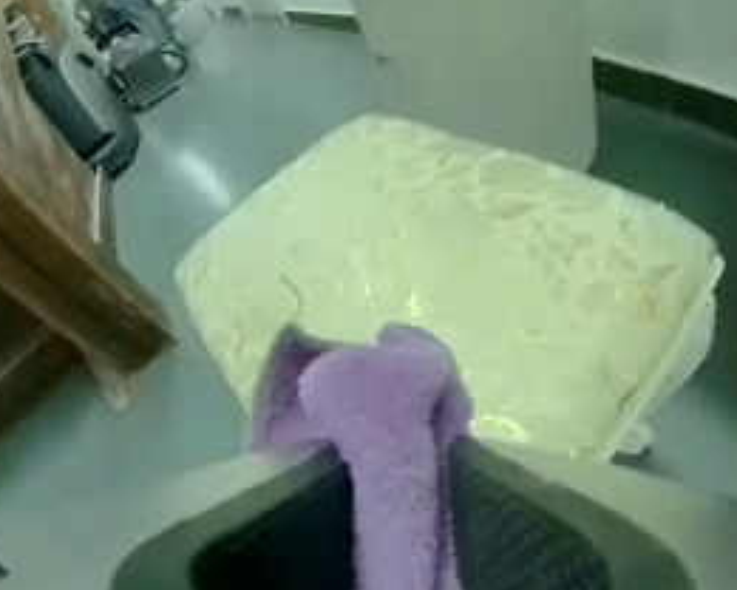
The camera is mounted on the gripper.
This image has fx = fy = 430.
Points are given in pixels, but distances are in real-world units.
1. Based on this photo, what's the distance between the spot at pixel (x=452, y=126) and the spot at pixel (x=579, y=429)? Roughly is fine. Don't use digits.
Sixty centimetres.
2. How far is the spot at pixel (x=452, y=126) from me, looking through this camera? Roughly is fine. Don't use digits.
Sixty-six centimetres.
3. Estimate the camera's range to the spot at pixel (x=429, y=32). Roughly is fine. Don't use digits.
Fifty-three centimetres.
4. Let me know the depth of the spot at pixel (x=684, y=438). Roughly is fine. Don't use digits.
Forty-eight centimetres.
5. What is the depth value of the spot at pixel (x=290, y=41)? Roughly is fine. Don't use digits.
Two hundred twelve centimetres.
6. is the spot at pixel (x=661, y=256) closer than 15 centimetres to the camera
No.
